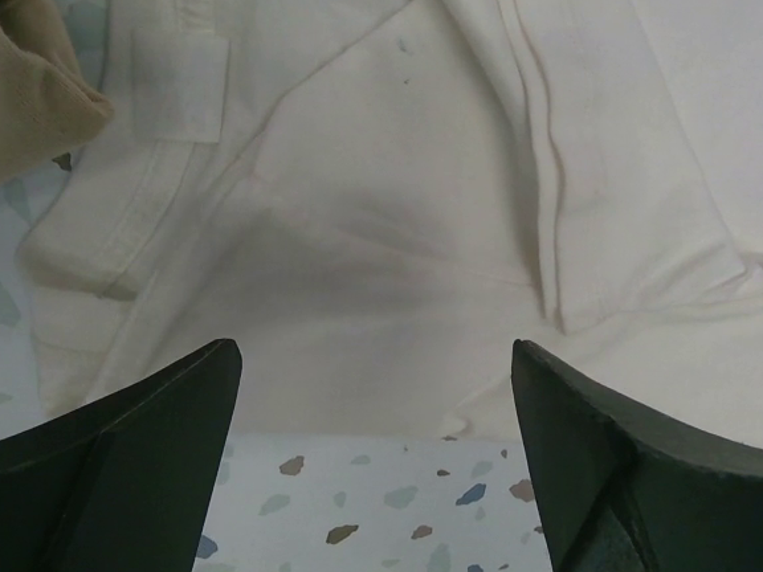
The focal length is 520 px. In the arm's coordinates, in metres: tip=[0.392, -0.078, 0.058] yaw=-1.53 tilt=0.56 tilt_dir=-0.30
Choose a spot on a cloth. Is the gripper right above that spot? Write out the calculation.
Cloth: at (36, 109)
Going straight down, the gripper lands at: (352, 293)
Offset right in the image ≈ -0.069 m
Offset up in the image ≈ 0.067 m
Image right, in the arm's axes = (cos(yaw), sin(yaw)) = (cos(-1.53), sin(-1.53)) = (0.041, -0.999)
Image up, in the arm's axes = (-sin(yaw), cos(yaw)) = (0.999, 0.041)
Move = offset right · image right + offset up · image up = -0.069 · (0.041, -0.999) + 0.067 · (0.999, 0.041) = (0.064, 0.072) m
Target = tip + move = (0.392, -0.078) + (0.064, 0.072) = (0.456, -0.006) m
Length of the move = √(0.064² + 0.072²) = 0.096 m
Lined up (within 0.02 m)? 0.096 ≥ 0.02, so no
